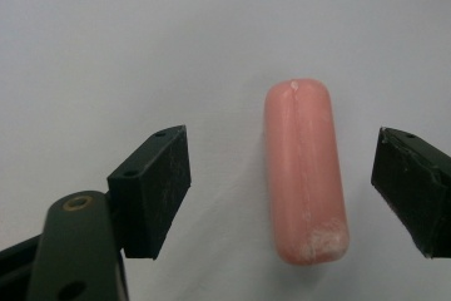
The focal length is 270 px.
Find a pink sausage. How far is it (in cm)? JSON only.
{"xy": [305, 179], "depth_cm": 10.8}
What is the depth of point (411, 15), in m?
0.19
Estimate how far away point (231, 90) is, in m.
0.17
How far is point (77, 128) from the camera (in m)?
0.17
